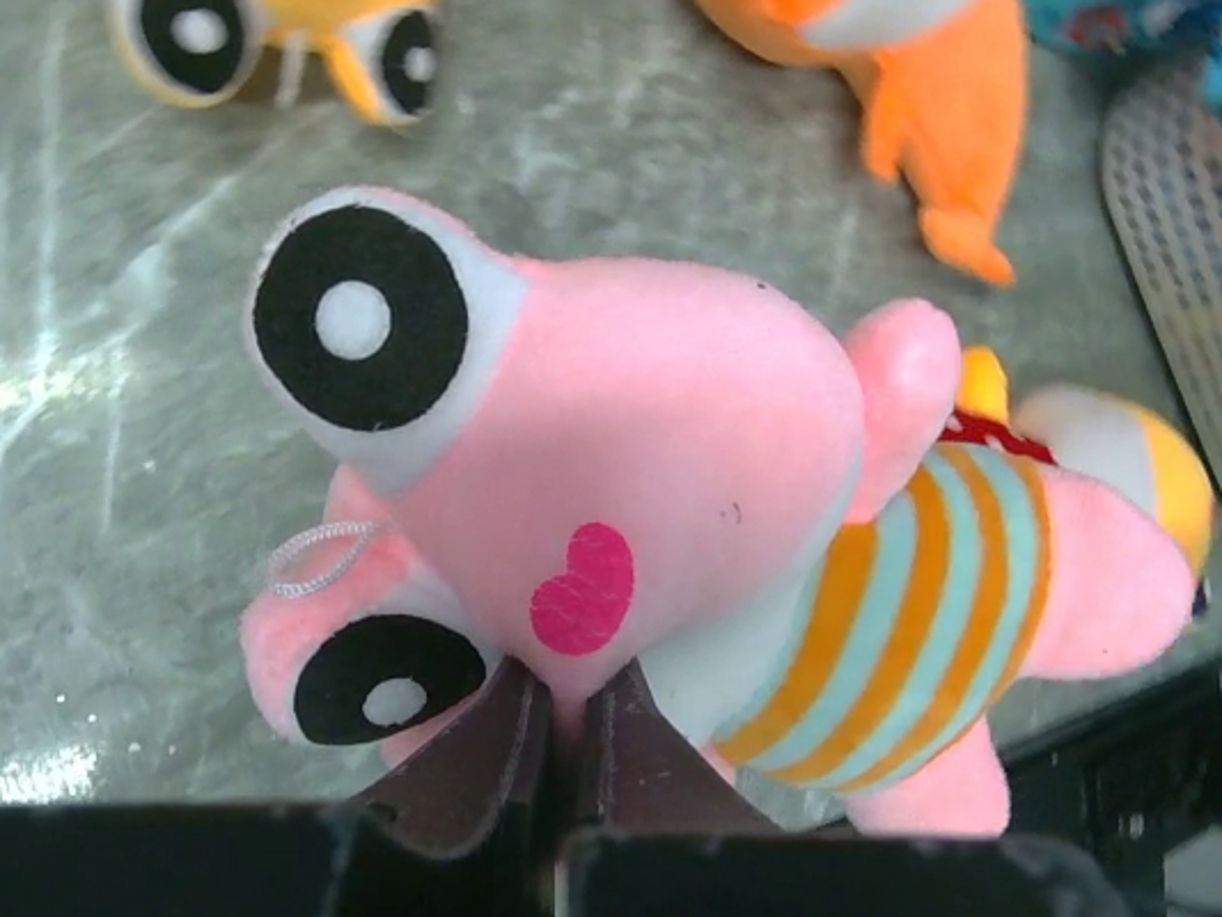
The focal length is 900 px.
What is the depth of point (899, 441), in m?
0.159
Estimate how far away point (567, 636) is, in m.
0.113
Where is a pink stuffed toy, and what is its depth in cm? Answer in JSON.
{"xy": [611, 459], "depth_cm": 11.5}
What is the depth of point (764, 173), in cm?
36.5
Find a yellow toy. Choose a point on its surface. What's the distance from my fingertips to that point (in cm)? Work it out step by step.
Where the fingertips would meet: at (584, 651), depth ≈ 14.9 cm
Yellow toy: at (193, 44), depth ≈ 22.5 cm
Ahead = object depth − fingertip depth = 22.5 − 14.9 = 7.6 cm
Right of the fingertips ≈ -10.2 cm
Down from the fingertips ≈ -14.4 cm
Distance = √(ahead² + right² + down²) = √(7.6² + (-10.2)² + (-14.4)²) = 19.2 cm
